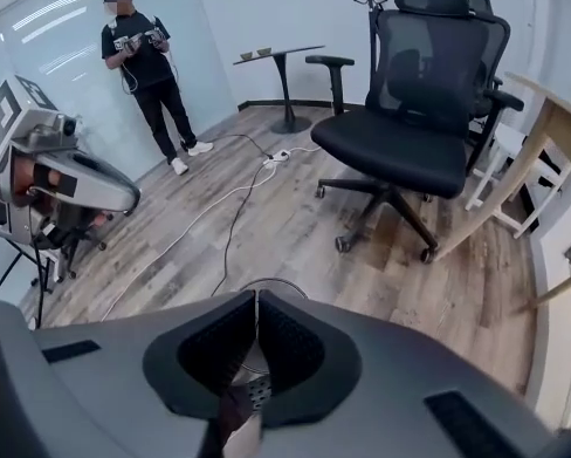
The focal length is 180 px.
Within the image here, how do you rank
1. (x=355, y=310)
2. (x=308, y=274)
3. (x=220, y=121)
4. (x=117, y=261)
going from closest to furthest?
1. (x=355, y=310)
2. (x=308, y=274)
3. (x=117, y=261)
4. (x=220, y=121)

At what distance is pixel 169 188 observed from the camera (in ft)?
4.090

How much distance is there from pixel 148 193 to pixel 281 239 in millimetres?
1265

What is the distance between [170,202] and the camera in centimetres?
113.5

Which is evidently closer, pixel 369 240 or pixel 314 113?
pixel 369 240

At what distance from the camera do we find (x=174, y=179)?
1305 millimetres

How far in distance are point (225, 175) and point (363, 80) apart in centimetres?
166.5

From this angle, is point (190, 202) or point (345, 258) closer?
point (345, 258)

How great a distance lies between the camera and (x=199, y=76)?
1508mm

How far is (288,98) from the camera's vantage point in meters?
1.417

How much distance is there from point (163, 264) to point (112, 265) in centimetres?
44.1

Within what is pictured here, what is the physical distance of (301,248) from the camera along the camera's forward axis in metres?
0.827

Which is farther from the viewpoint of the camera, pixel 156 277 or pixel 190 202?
pixel 190 202

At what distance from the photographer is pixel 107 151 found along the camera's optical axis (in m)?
1.081

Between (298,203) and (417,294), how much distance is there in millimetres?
713

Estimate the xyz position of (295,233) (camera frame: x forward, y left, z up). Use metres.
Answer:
(0.879, -0.049, -0.023)

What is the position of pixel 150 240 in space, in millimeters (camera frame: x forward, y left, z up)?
(930, 839, -94)

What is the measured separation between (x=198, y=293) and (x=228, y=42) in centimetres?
277.2

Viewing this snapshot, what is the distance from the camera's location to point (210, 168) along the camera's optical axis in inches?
52.47

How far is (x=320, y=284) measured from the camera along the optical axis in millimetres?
722

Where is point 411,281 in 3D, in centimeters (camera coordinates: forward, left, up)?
(67.4, -52.4, -22.6)

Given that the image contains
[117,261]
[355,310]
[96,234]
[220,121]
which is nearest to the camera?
[355,310]

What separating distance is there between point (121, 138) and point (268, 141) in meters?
1.473
